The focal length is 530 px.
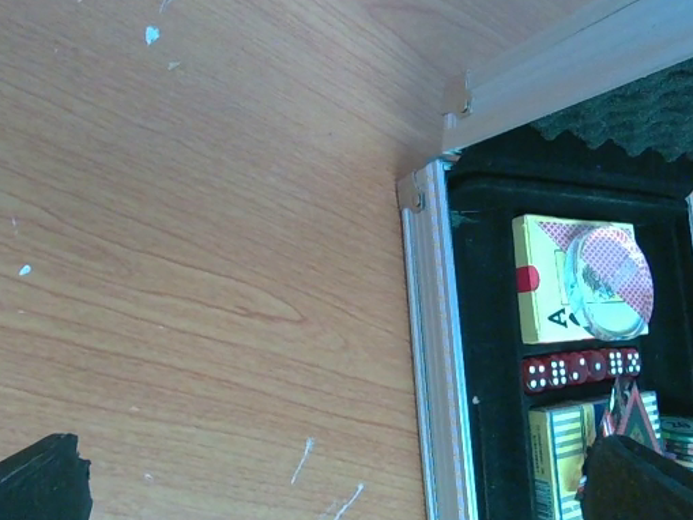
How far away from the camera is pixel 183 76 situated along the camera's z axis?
22.2 centimetres

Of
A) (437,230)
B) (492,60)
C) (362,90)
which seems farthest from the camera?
(362,90)

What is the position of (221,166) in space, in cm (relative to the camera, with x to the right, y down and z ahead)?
(-5.3, -3.9, 22.5)

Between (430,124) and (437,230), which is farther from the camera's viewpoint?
(430,124)

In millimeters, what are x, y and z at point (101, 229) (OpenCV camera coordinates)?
(-92, -11, 196)

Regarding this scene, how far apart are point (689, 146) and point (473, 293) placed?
0.15 meters

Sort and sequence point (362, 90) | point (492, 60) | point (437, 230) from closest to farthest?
point (492, 60), point (437, 230), point (362, 90)

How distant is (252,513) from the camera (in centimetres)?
20.7

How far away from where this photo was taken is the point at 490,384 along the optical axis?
269mm

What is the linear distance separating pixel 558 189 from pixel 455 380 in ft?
0.37

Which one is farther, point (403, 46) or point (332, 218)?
point (403, 46)

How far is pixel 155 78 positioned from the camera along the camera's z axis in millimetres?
216

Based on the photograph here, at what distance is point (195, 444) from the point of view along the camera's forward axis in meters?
0.20

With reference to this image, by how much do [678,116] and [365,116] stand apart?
0.14 meters

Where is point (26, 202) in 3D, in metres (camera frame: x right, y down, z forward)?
(-0.114, -0.021, 0.185)

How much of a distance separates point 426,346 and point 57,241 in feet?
0.53

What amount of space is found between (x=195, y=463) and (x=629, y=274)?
0.24 metres

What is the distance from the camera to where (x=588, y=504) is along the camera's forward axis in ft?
0.30

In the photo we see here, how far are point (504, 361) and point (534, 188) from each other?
87 mm

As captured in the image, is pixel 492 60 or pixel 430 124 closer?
pixel 492 60

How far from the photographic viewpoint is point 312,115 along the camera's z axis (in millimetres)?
251

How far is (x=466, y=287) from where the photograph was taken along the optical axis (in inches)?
10.69

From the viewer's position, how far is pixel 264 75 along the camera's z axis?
24.2 centimetres
